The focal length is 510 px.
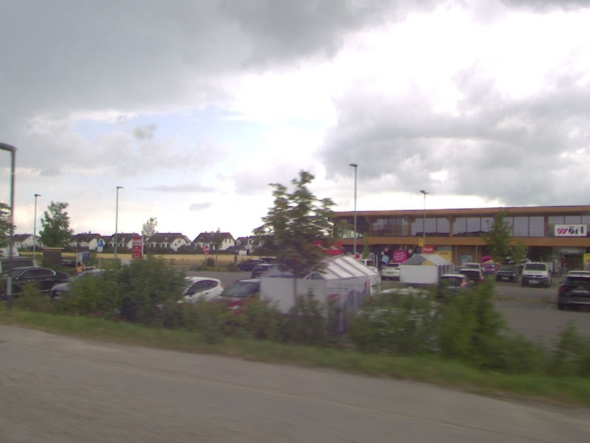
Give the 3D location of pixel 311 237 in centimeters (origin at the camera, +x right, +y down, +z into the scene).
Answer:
(42, 42, 1362)

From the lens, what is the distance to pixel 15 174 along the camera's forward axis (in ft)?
40.1

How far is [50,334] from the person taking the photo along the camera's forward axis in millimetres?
9548

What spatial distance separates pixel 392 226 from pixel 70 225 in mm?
44028

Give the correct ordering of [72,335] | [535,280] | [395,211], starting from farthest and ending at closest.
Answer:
[395,211] → [535,280] → [72,335]

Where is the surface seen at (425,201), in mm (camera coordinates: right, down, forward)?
(12776, -1882, 51099)

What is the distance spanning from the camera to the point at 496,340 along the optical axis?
10.6 m

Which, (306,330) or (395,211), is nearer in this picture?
(306,330)

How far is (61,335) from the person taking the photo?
951 centimetres

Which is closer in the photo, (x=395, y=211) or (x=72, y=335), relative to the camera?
(x=72, y=335)

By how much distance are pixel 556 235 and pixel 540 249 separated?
101 inches

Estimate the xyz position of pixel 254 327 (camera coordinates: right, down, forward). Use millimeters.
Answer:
(-992, 2441, 12084)

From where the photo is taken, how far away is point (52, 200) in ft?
177

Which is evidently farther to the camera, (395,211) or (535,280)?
(395,211)

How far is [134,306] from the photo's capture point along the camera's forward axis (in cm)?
1590

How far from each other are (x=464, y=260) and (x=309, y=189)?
53529 mm

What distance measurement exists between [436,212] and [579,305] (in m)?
46.9

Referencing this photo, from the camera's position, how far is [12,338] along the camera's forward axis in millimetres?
8964

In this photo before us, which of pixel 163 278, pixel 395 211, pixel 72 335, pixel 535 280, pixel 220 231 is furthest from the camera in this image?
pixel 220 231

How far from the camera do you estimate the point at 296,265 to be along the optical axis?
45.2 ft

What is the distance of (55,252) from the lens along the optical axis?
44.9 m

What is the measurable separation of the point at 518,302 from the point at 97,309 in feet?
76.0

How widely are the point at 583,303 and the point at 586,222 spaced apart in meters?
46.8
